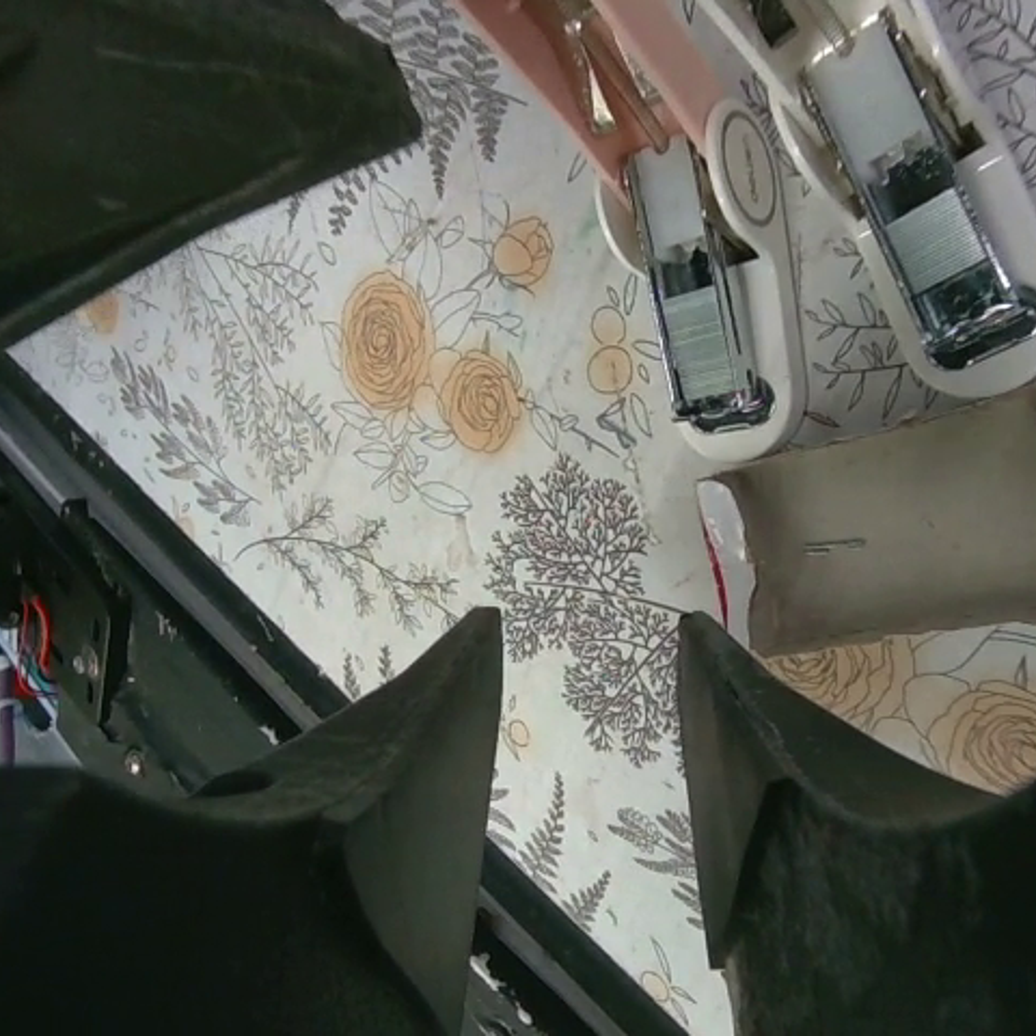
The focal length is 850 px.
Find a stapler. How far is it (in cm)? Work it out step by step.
Position in the image: (687, 195)
Opposite edges: (606, 231), (768, 147)
Apparent span = √((768 - 606)² + (231 - 147)²) = 182 px
Actual span ≈ 3.5 cm
Distance = focal length × actual span / apparent span = 850 × 3.5 / 182 = 16.3 cm
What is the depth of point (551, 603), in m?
0.218
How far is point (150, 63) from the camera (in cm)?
8.0
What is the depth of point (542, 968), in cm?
24.1
